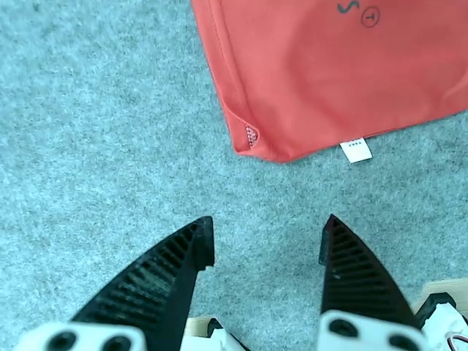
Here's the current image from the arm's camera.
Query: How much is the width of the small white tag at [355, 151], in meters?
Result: 0.016 meters.
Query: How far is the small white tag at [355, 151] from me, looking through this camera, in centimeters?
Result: 22.0 centimeters.
